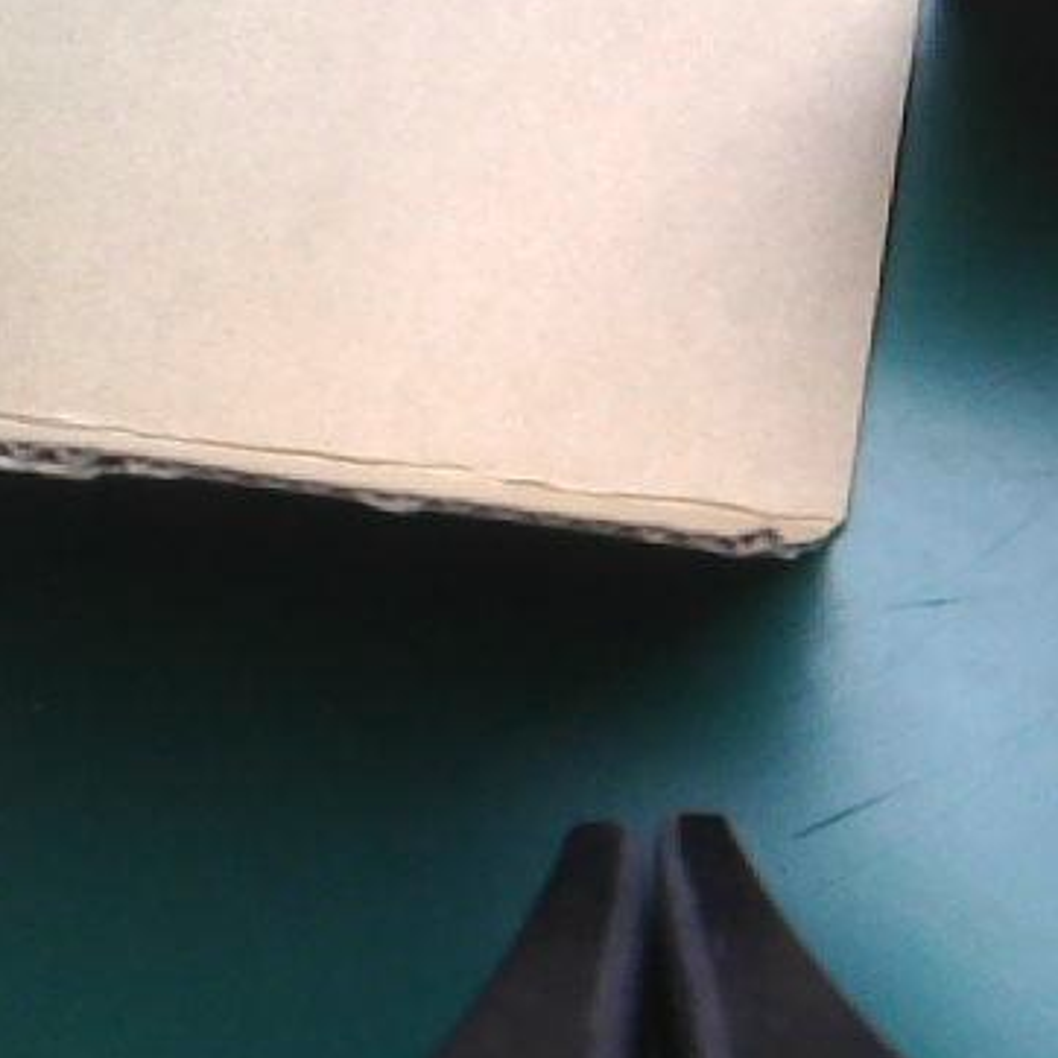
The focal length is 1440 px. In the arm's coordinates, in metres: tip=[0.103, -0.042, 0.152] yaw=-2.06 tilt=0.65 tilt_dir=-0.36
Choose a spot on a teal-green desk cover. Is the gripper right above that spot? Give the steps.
Teal-green desk cover: pixel (138, 808)
Where the gripper would land: (709, 937)
Gap right in the picture: about -0.085 m
Gap up in the picture: about 0.022 m
Picture right, in the arm's axes = (cos(yaw), sin(yaw)) = (cos(-2.06), sin(-2.06)) = (-0.470, -0.883)
Picture up, in the arm's axes = (-sin(yaw), cos(yaw)) = (0.883, -0.470)
Move = gap right * picture right + gap up * picture up = -0.085 * (-0.470, -0.883) + 0.022 * (0.883, -0.470) = (0.059, 0.065) m
Target = tip + move = (0.103, -0.042) + (0.059, 0.065) = (0.162, 0.023) m
Length of the move = sqrt(0.059^2 + 0.065^2) = 0.088 m
Lined up (within 0.02 m)? 0.088 >= 0.02, so no
